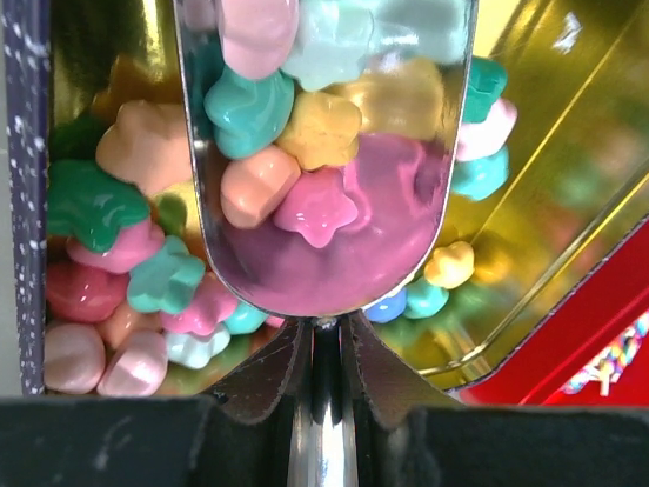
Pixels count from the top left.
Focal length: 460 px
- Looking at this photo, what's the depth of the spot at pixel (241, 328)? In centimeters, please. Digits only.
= 17.0
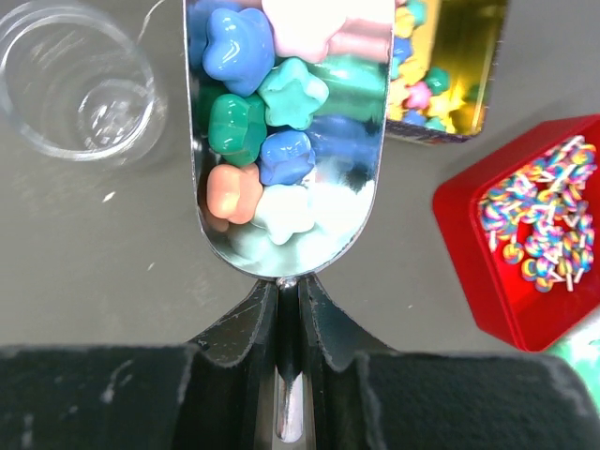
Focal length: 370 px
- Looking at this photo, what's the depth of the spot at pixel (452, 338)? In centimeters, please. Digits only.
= 39.7
